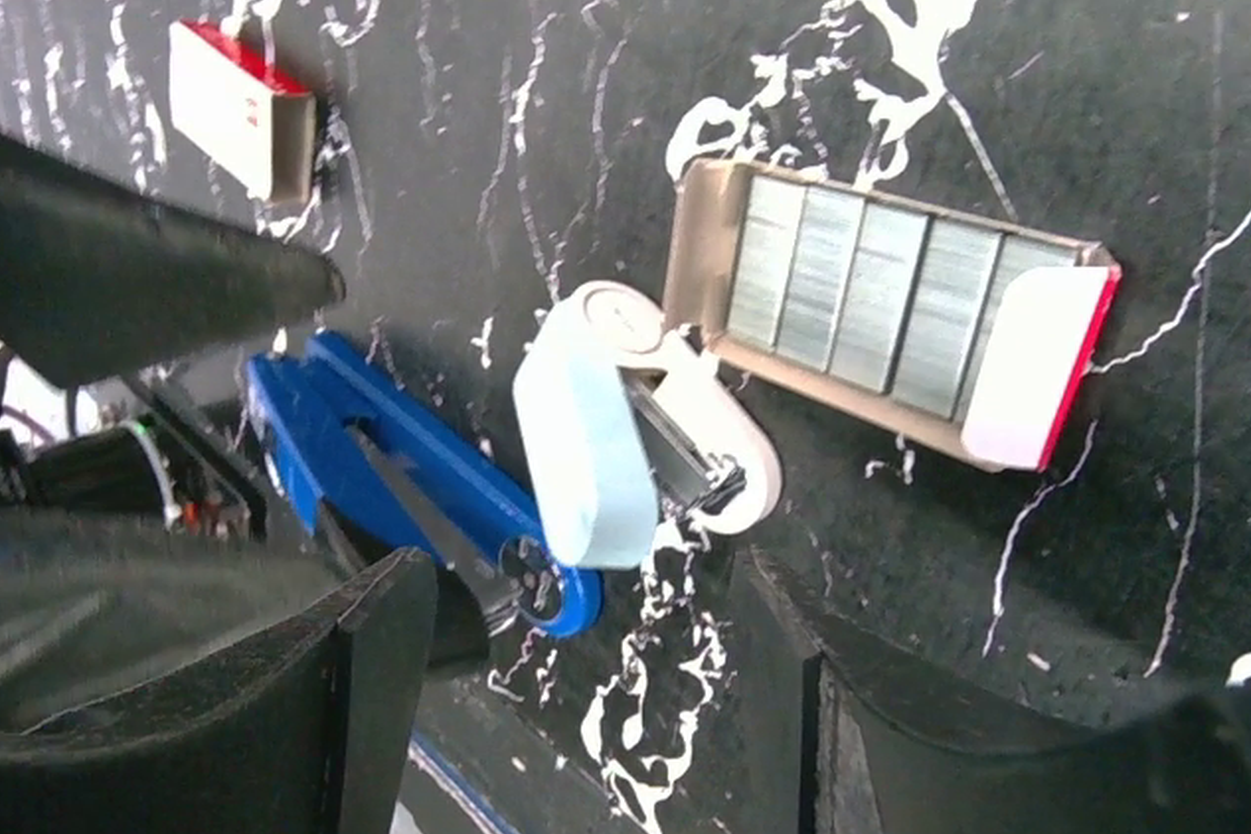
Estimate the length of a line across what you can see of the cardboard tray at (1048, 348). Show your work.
Real size ≈ 8.1 cm
Edge pixels: (668, 266), (1083, 366)
Size in the image = √((1083 - 668)² + (366 - 266)²) = 427 px
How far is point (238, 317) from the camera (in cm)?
19.4
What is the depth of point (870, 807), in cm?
6.8
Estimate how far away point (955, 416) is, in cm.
15.8
